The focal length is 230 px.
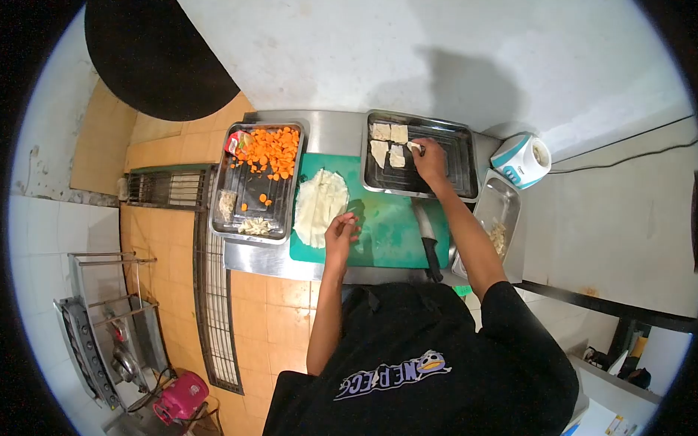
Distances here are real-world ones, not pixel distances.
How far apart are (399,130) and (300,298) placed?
1.075 m

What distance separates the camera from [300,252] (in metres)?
0.600

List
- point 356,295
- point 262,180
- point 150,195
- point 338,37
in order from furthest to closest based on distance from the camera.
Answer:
point 150,195
point 262,180
point 356,295
point 338,37

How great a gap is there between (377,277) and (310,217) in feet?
2.402

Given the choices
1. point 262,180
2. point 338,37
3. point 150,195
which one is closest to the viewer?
point 338,37

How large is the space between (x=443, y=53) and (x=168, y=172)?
180.4 cm

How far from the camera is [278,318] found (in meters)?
1.333

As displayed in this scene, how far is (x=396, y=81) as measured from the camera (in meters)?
0.460

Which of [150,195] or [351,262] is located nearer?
[351,262]

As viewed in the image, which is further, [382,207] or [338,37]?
[382,207]

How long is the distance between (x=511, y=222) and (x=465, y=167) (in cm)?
23.7

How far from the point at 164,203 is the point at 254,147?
4.482ft

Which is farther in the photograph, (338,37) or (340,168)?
(340,168)

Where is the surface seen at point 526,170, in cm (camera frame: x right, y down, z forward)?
(52.0, -14.4, 51.2)

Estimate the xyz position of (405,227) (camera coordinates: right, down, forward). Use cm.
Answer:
(15.3, 2.6, 60.2)

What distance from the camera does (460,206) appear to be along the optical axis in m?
0.462

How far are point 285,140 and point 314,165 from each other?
12.2 centimetres

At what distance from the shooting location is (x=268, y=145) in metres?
0.623

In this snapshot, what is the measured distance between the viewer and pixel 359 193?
61.6cm

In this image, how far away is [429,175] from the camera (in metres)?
0.528

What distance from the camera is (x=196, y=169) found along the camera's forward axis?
133.0cm

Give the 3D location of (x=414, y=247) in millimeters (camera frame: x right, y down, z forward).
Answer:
(177, 79, 599)

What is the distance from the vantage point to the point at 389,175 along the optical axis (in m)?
0.611
